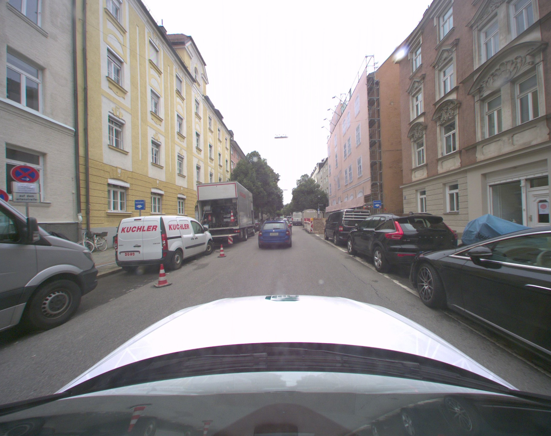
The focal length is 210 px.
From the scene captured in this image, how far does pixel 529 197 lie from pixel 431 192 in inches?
205

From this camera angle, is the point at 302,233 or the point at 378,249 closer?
the point at 378,249

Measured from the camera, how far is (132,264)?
20.3 feet

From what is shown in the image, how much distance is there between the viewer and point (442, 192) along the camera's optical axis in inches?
490

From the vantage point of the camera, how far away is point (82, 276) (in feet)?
11.8

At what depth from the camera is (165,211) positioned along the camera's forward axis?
16.9 metres

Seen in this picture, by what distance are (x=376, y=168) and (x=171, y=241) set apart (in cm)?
2106

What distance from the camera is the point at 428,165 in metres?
13.6

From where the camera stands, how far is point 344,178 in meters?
28.4

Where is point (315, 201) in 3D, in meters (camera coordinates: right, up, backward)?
(7.84, 3.20, -45.00)

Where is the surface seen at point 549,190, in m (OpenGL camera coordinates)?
(9.59, 0.91, -7.31)

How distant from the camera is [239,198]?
12.8 metres

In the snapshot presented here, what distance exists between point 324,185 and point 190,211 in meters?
37.7

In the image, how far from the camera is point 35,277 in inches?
114

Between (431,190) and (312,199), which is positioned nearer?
(431,190)

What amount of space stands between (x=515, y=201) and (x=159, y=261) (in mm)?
15082

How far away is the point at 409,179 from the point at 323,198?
2967cm

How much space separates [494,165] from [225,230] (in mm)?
14292

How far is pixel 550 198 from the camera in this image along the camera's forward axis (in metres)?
7.30

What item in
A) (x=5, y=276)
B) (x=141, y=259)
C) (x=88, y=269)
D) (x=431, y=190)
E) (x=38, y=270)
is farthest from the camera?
(x=431, y=190)

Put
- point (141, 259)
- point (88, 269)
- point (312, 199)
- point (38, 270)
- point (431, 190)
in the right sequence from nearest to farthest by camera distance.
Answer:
point (38, 270) → point (88, 269) → point (141, 259) → point (431, 190) → point (312, 199)

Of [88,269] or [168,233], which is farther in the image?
[168,233]

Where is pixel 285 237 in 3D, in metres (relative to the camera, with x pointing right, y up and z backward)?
(0.30, -1.00, -10.10)
